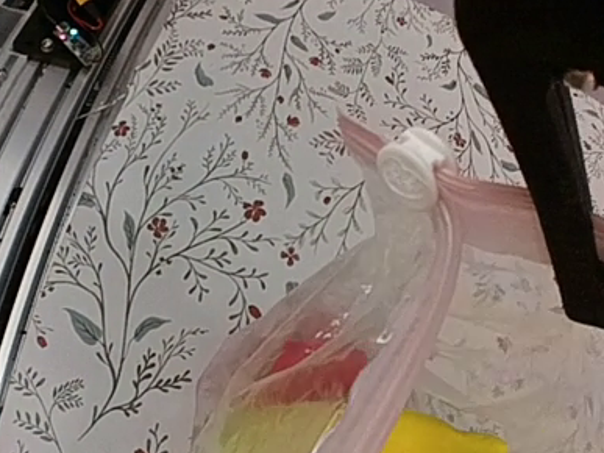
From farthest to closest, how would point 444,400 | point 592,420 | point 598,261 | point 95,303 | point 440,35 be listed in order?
point 440,35 → point 592,420 → point 444,400 → point 95,303 → point 598,261

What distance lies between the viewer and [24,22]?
42.6 cm

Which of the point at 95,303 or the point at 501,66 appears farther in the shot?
the point at 95,303

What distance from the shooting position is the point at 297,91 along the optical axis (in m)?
0.485

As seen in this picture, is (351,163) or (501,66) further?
(351,163)

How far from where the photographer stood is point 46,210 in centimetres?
36.8

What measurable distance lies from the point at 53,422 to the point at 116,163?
202 mm

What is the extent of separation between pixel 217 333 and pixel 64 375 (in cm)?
11.3

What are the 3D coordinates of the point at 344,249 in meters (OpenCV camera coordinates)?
(0.034, 0.018, 0.432)

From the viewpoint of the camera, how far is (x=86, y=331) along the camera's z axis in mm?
343

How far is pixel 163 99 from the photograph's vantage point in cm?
43.7

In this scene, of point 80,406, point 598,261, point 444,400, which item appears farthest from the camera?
point 444,400

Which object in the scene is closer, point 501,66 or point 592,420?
point 501,66

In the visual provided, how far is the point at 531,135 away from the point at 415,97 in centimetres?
46.6

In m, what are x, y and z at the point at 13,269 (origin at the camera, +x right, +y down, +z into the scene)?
(-0.208, 0.027, 0.344)

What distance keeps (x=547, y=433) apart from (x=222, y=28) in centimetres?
48.7

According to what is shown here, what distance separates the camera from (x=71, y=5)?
42.2 cm

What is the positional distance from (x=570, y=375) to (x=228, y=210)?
36.0 centimetres

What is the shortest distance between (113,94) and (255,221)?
0.165 metres

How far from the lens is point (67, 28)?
41.6cm

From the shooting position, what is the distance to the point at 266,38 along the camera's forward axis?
501 millimetres

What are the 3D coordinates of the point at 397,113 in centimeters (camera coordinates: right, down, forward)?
(9.3, -11.2, 51.3)

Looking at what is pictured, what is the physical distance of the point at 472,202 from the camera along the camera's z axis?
0.382 feet
